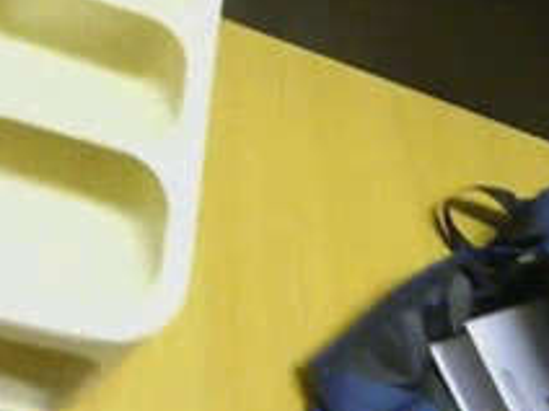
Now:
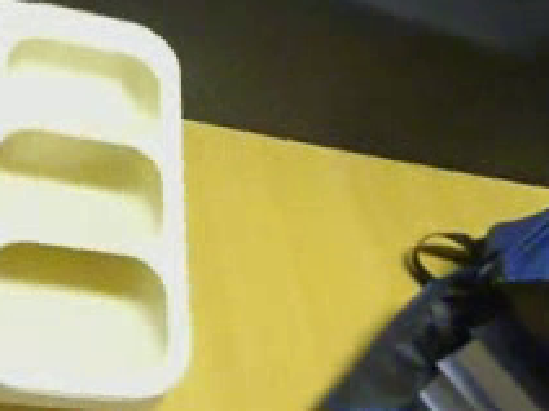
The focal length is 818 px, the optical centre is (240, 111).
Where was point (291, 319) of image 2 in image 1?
[301, 262]
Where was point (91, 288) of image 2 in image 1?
[77, 189]
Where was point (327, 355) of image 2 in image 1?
[330, 310]
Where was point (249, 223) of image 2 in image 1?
[275, 141]
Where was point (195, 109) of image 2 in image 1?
[236, 0]
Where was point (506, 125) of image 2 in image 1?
out of view
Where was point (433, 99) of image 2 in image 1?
[501, 40]
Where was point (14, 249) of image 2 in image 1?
out of view
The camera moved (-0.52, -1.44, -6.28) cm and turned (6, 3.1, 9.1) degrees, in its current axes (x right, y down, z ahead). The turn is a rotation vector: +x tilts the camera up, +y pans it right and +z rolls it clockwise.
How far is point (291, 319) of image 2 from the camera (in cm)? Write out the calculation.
In image 1: (301, 262)
Lens distortion: too large to triangulate
Depth ≈ 52.6 cm
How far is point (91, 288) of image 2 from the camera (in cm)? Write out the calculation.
In image 1: (77, 189)
Lens distortion: too large to triangulate
Depth ≈ 31.0 cm
